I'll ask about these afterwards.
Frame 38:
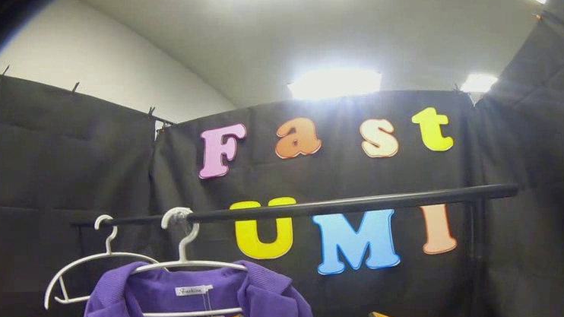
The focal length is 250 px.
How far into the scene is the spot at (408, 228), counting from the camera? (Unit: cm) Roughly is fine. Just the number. 92
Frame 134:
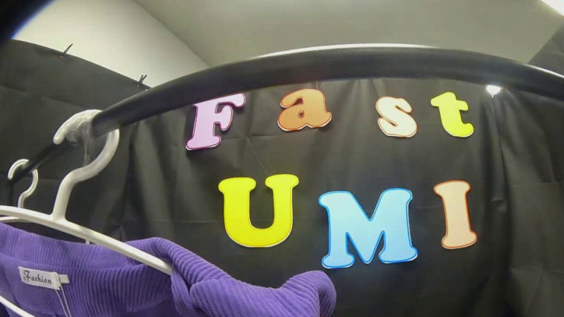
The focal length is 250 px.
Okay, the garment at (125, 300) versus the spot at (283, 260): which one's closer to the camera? garment at (125, 300)
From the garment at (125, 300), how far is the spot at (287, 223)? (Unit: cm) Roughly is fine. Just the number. 78
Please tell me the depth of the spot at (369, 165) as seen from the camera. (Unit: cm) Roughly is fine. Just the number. 91
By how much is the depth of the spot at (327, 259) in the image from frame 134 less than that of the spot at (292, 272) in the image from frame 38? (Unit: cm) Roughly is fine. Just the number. 17
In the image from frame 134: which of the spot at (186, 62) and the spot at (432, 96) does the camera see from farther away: spot at (186, 62)
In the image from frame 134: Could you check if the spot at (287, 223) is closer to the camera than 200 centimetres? Yes.
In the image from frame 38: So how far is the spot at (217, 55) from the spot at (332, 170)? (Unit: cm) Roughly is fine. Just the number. 222
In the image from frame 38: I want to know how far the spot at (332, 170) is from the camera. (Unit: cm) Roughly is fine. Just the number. 113
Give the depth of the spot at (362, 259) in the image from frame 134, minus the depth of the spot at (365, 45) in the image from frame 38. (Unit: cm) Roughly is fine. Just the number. -156
